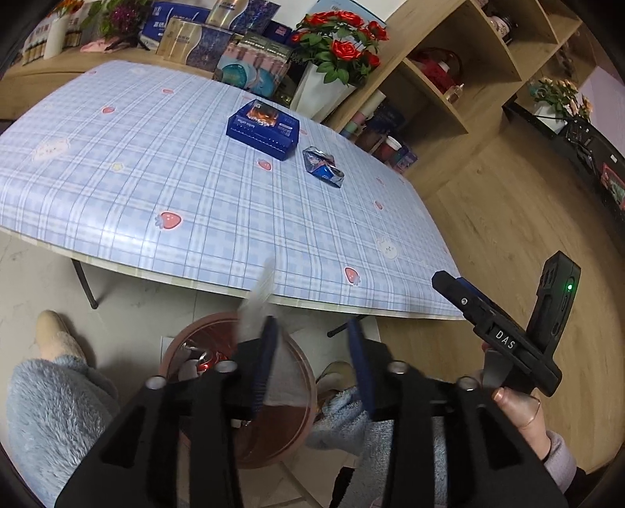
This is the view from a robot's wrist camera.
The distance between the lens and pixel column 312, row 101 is 63 cm.
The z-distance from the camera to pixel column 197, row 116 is 36 cm.
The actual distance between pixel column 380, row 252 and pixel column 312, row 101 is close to 53 cm.
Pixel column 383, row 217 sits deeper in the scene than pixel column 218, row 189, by 23 cm.
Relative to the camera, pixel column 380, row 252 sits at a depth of 43 cm.
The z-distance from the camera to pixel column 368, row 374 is 8 cm.
